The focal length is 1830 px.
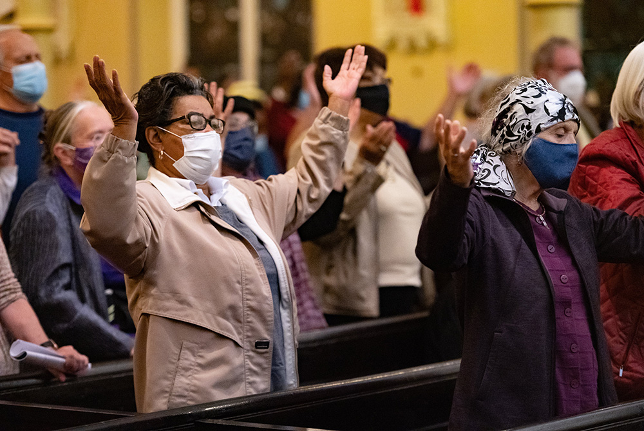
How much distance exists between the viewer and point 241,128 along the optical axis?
845 centimetres

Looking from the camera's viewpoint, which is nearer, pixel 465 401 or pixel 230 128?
pixel 465 401

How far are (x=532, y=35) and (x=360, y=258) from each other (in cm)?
888

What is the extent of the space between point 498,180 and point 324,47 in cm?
1444

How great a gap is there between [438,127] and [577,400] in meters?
0.93

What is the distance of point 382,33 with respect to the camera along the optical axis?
18.2 meters

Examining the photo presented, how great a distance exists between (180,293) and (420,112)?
1298cm

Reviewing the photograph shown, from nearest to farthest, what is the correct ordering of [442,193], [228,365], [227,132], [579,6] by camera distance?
1. [442,193]
2. [228,365]
3. [227,132]
4. [579,6]

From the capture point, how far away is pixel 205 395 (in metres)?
5.33

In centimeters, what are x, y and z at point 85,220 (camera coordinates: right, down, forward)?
(-63, 1, 491)

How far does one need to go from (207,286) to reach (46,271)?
1611 mm

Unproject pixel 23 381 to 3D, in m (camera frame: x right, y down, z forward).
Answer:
(-0.99, 0.55, 6.05)

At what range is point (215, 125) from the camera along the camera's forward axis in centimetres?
583

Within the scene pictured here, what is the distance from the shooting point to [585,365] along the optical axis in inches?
192

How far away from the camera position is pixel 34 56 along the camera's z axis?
841 centimetres

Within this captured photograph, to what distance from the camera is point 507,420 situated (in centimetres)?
482

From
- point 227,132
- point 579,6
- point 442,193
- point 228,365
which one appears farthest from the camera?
point 579,6

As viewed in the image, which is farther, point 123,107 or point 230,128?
point 230,128

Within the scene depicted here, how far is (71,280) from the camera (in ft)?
23.1

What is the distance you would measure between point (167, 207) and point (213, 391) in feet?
1.85

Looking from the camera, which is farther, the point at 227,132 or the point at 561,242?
the point at 227,132

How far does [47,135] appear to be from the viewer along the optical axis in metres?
7.45

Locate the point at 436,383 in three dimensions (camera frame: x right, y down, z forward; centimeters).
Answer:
(41, 60, 658)
